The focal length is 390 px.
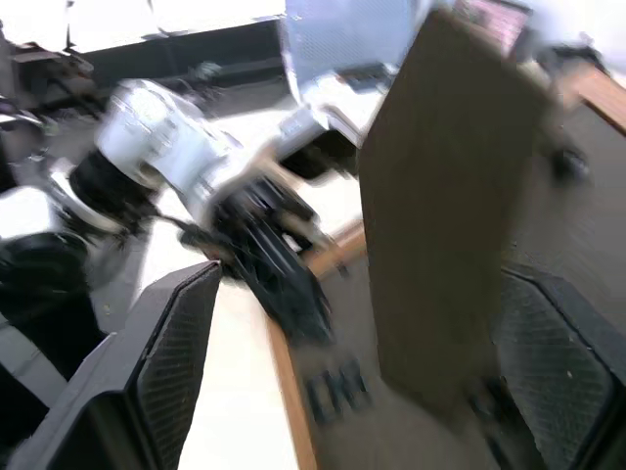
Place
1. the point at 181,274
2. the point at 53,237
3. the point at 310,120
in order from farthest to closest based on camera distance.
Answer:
the point at 53,237 > the point at 310,120 > the point at 181,274

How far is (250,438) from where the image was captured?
0.27 metres

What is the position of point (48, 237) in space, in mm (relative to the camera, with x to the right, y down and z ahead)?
(-192, 2, 283)

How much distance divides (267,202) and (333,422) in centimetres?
13.9

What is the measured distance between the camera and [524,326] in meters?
0.08

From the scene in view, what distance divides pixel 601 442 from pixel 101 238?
0.33 meters

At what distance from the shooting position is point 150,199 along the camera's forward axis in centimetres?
30.2

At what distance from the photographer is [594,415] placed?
0.06 metres

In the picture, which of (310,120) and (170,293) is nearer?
(170,293)

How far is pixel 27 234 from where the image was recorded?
10.93 inches

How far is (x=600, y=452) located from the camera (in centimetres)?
6.3

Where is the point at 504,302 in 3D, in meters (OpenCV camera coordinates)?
(0.046, 0.016, 0.090)

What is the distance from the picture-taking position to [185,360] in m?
0.08

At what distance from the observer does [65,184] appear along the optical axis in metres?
0.29

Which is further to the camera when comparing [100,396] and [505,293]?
[505,293]

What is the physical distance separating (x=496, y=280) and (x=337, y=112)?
0.13 metres

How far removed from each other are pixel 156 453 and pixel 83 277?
29.8 centimetres

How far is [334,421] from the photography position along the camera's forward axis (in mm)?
235

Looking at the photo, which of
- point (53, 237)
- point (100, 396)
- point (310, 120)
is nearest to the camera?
point (100, 396)

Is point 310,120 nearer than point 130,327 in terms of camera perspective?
No

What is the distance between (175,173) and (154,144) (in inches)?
1.09

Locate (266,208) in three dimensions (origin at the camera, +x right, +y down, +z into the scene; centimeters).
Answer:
(-2.3, -1.5, 22.0)

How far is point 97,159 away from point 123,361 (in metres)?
0.26
